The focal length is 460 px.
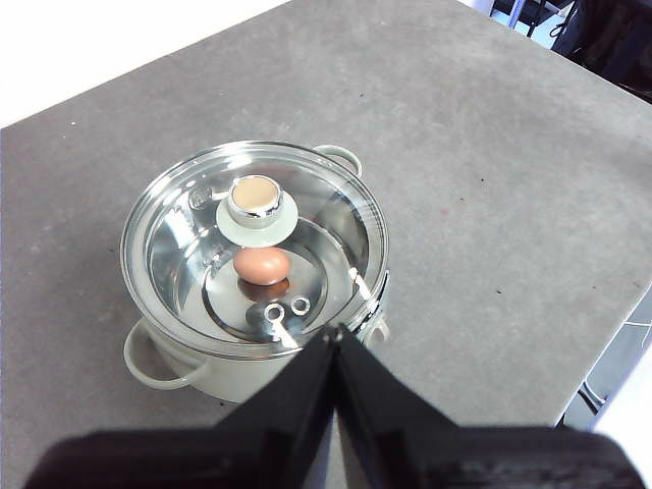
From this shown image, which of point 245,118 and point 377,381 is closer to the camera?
point 377,381

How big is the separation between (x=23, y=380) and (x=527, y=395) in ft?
1.74

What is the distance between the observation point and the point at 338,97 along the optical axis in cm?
75.7

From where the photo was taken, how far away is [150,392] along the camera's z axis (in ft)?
1.57

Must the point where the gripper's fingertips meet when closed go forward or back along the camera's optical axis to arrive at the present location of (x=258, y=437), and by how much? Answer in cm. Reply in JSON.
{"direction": "back", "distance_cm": 7.7}

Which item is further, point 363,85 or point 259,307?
point 363,85

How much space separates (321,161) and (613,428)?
0.42 metres

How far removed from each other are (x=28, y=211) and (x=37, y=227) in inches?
1.29

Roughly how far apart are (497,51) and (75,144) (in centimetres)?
72.9

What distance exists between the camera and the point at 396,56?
83.1 centimetres

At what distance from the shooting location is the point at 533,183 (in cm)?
67.5

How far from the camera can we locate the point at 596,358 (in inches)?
20.89

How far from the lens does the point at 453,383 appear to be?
50.4cm

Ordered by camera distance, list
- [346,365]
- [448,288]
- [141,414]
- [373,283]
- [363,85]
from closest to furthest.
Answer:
[346,365] → [373,283] → [141,414] → [448,288] → [363,85]

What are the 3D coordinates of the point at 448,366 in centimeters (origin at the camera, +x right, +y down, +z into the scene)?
(12.8, 13.5, 51.4)

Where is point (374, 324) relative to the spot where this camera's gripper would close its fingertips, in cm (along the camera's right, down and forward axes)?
(3.7, 4.6, 28.9)

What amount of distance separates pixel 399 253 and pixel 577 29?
1225mm

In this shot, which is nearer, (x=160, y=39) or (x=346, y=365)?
(x=346, y=365)

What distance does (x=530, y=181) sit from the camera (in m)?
0.68

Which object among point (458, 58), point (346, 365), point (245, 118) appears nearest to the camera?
point (346, 365)

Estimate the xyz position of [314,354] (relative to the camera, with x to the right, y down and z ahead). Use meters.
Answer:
(-0.005, 0.026, 0.108)

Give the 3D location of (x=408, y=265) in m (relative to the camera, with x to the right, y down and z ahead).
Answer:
(0.094, 0.026, 0.585)

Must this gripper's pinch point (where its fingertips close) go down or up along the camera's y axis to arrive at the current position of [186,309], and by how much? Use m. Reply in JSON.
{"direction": "down", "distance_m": 0.042}

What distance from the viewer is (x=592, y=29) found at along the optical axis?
4.500 feet

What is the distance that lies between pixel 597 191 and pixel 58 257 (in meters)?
0.73

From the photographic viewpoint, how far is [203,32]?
32.84 inches

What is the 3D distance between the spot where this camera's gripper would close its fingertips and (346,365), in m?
0.03
